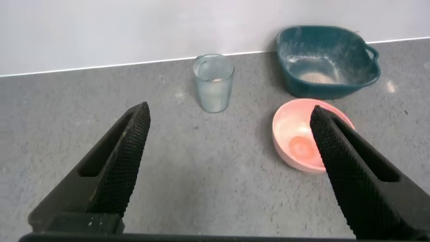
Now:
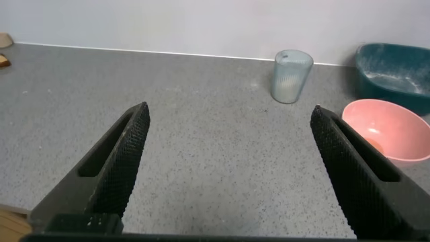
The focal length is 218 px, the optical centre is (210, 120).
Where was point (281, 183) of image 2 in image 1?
[226, 217]
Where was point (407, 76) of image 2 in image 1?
[325, 56]
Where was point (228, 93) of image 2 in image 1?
[151, 112]
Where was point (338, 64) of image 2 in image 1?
[262, 50]
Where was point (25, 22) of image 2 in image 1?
out of view
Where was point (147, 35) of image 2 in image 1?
[32, 53]
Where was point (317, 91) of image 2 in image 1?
[246, 89]
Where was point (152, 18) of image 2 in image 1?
[29, 32]
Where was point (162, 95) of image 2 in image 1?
[72, 134]
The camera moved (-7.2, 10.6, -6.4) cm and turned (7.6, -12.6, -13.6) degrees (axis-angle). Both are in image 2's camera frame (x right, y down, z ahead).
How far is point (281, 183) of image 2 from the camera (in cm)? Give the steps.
In image 1: (226, 217)
Lens distortion: small
With the camera's turn undone = (226, 217) rotated by (-7.6, 12.6, 13.6) degrees = (248, 265)
Parallax in y = 265 - 183 = 82 px
Pixels from centre = 265 - 120 = 145 px
Depth = (focal length * move down - pixels from centre * move ahead) / parallax = (218 * 10.6 - 145 * (-6.4)) / 82 = (2310.8 - (-928)) / 82 = 3238.8 / 82 = 39.5 cm
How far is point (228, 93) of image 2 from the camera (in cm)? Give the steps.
In image 1: (151, 112)
Lens distortion: small
With the camera's turn undone = (151, 112) rotated by (-7.6, 12.6, 13.6) degrees = (200, 133)
Parallax in y = 133 - 93 = 40 px
Pixels from centre = 133 - 120 = 13 px
Depth = (focal length * move down - pixels from centre * move ahead) / parallax = (218 * 10.6 - 13 * (-6.4)) / 40 = (2310.8 - (-83.2)) / 40 = 2394 / 40 = 59.9 cm
